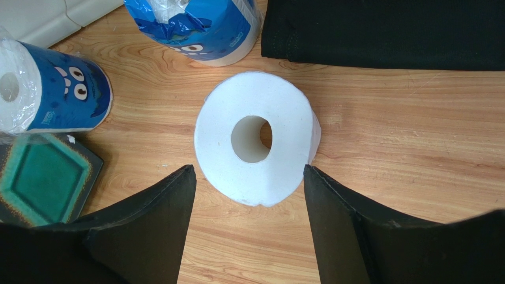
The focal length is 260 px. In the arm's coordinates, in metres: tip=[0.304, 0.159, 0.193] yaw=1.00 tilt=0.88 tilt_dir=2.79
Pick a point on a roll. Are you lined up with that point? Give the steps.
Roll: pixel (255, 172)
Spot straight below the gripper: (269, 159)
Offset right in the image ≈ -0.013 m
Offset up in the image ≈ -0.012 m
Image right, in the arm's axes = (cos(yaw), sin(yaw)) = (cos(1.00), sin(1.00)) = (0.540, 0.841)
Image up, in the arm's axes = (-sin(yaw), cos(yaw)) = (-0.841, 0.540)
Move = offset right × image right + offset up × image up = -0.013 × (0.540, 0.841) + (-0.012) × (-0.841, 0.540) = (0.003, -0.017) m
Goal = tip + move = (0.304, 0.159) + (0.003, -0.017) = (0.307, 0.142) m
Distance to move = √(0.003² + (-0.017)²) = 0.017 m
Lined up (within 0.02 m)? 0.017 < 0.02, so yes
